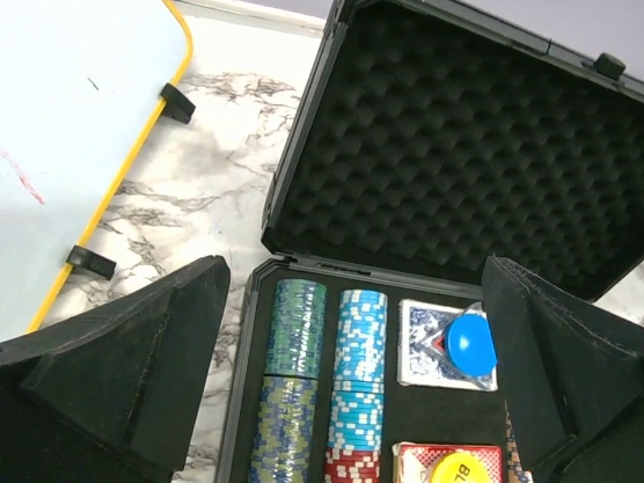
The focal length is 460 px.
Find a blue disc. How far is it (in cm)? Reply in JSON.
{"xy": [469, 344], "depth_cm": 36.6}
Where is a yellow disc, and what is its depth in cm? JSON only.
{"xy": [459, 466], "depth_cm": 32.6}
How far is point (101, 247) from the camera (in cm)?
35.2
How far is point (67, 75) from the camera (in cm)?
30.3
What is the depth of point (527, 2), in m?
0.541
